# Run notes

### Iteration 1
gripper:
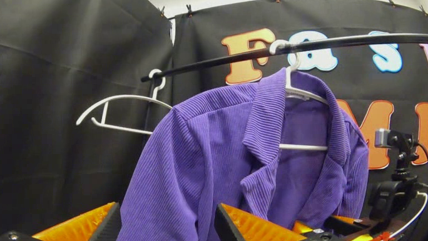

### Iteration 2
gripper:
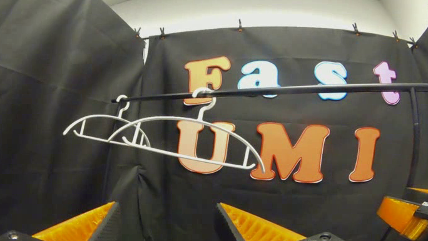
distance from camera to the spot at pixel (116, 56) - 93cm
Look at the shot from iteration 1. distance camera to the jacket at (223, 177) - 25cm
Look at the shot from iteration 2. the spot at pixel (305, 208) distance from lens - 82cm
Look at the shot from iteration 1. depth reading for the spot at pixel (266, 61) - 83cm
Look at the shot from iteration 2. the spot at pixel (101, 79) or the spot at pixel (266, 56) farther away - the spot at pixel (266, 56)
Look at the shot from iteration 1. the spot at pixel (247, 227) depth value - 11cm
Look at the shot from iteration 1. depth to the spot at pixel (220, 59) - 37cm
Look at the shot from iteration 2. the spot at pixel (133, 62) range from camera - 111cm
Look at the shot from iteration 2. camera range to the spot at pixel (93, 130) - 77cm
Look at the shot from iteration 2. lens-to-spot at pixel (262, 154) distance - 91cm
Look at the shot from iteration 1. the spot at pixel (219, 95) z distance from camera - 27cm
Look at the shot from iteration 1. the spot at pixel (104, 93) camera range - 60cm
